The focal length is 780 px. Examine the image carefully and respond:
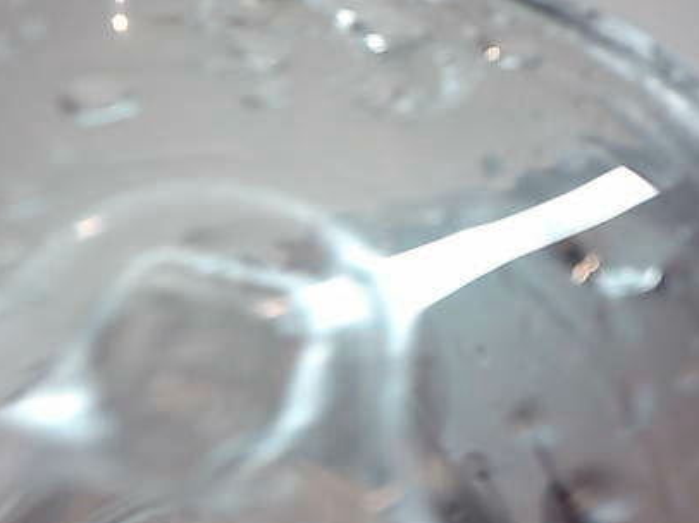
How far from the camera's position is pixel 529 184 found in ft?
0.79

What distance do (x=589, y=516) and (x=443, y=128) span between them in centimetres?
14.2

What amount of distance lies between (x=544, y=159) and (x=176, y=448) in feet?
0.49

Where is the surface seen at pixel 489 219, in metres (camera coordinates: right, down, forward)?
(0.040, -0.012, 0.226)

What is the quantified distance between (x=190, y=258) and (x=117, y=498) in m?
0.07

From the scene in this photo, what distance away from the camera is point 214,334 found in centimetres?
18.8

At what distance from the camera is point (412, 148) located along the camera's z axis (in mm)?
254

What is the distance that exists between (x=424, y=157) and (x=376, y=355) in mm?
88

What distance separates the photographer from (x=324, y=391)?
17.9cm

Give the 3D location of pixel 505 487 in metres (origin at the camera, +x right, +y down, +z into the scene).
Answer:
(0.031, 0.046, 0.164)

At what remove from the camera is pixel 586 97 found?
0.29m

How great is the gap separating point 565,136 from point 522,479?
138 millimetres

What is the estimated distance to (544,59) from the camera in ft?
1.02

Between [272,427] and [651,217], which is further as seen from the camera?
[651,217]

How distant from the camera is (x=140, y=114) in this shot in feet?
0.81

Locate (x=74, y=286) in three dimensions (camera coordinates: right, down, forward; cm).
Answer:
(-7.0, 0.6, 19.6)

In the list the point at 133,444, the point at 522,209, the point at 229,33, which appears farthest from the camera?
the point at 229,33

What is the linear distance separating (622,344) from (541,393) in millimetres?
29

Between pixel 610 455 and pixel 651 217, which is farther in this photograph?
pixel 651 217

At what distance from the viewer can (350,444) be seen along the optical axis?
170 mm

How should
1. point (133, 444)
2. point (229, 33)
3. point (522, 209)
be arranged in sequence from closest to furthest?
point (133, 444) < point (522, 209) < point (229, 33)

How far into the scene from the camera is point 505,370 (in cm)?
18.6
